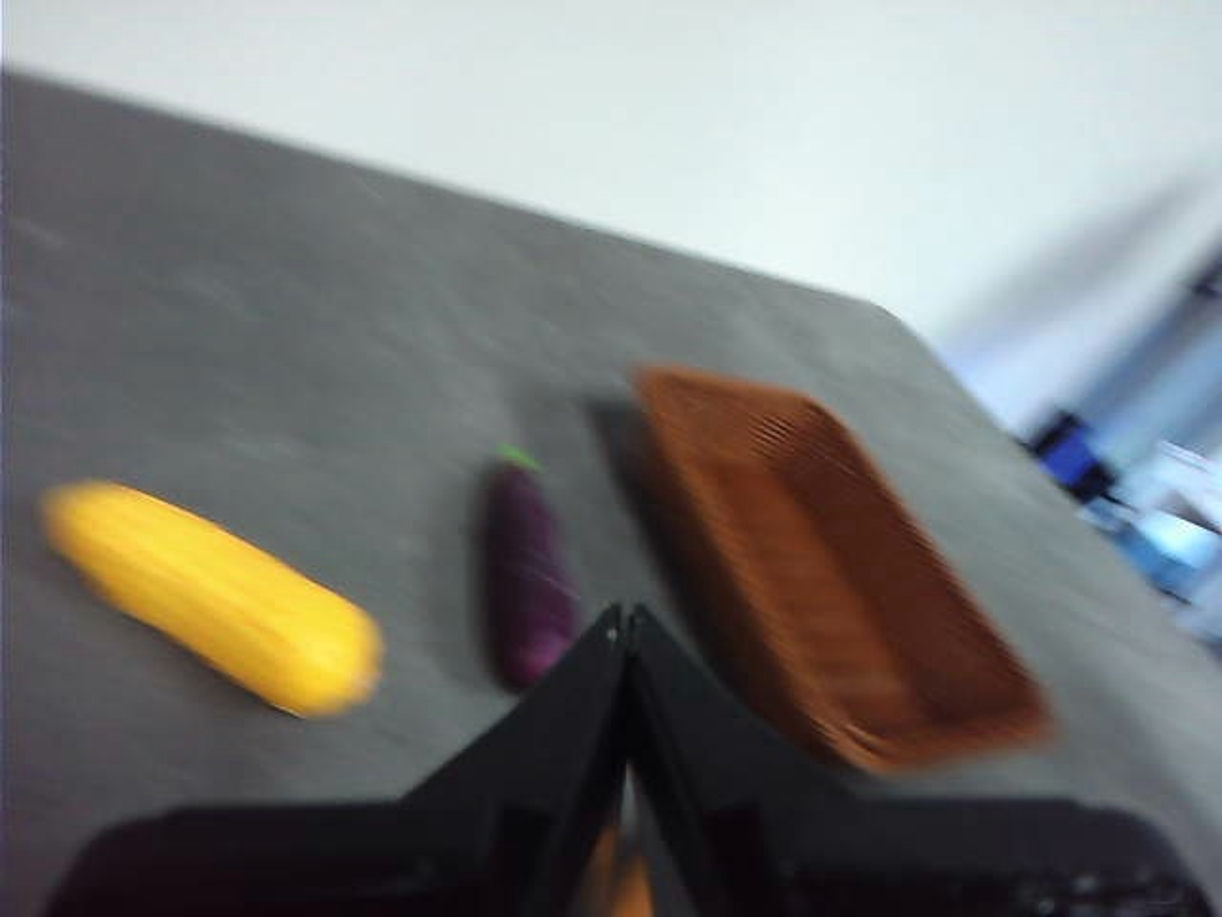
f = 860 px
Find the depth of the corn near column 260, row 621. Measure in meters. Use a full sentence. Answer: Relative to the camera, the corn near column 260, row 621 sits at a depth of 0.317 m.
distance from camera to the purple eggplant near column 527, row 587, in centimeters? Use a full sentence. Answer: The camera is separated from the purple eggplant near column 527, row 587 by 39.7 cm.
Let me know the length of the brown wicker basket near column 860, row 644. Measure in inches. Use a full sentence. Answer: In real life, the brown wicker basket near column 860, row 644 is about 11.2 in long.
